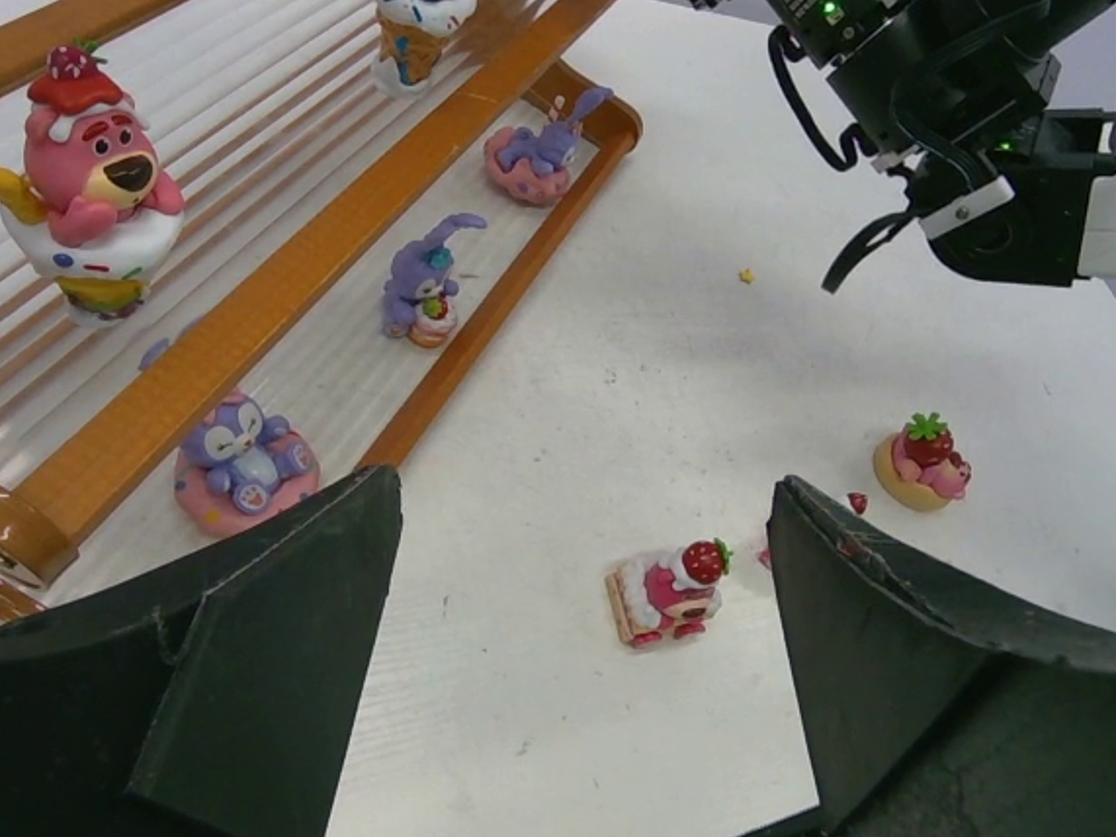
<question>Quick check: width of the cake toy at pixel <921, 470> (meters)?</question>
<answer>0.051 m.</answer>
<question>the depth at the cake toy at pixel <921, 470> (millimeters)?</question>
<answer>518 mm.</answer>
